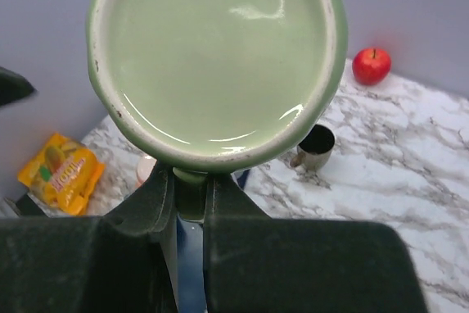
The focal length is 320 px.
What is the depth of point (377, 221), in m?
0.556
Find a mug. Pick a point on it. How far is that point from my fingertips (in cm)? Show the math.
Where the fingertips would meet: at (196, 160), depth ≈ 14.9 cm
Mug: at (308, 157), depth ≈ 57.7 cm
Forward = object depth - fingertip depth = 57.7 - 14.9 = 42.8 cm
Right of the fingertips ≈ 18.4 cm
Down from the fingertips ≈ 5.2 cm
Distance = sqrt(forward^2 + right^2 + down^2) = sqrt(42.8^2 + 18.4^2 + 5.2^2) = 46.9 cm
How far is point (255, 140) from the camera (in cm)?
9.9
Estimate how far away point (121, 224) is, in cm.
7.2
